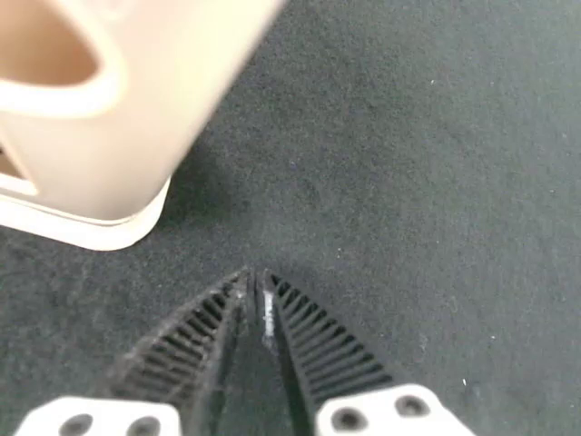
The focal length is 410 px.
I need to know which of the spot at <503, 200> and the spot at <272, 262> is farther from the camera. Answer in a sentence.
=> Of the two, the spot at <503, 200> and the spot at <272, 262>, the farther is the spot at <503, 200>.
Which is further into the scene, the spot at <285, 132> or the spot at <561, 72>? Answer in a sentence.
=> Of the spot at <285, 132> and the spot at <561, 72>, the one sitting further away is the spot at <561, 72>.
Which sits in front relative to the camera, the spot at <473, 104> or the spot at <162, 301>? Answer in a sentence.
=> Looking at the spot at <473, 104> and the spot at <162, 301>, what sits nearer the lens is the spot at <162, 301>.
What's the depth of the spot at <407, 79> in this frame? Roughly is fine. Use a full sentence.
=> The distance between the camera and the spot at <407, 79> comes out to 0.19 m.
